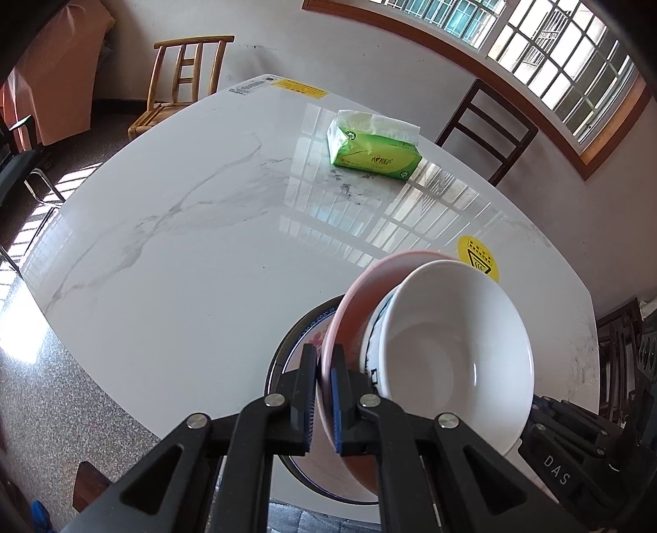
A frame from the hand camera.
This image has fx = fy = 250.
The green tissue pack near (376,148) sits 322 mm from the camera.
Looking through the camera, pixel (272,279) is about 246 mm away.
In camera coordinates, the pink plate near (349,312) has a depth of 119 mm.
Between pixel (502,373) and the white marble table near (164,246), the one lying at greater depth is the white marble table near (164,246).
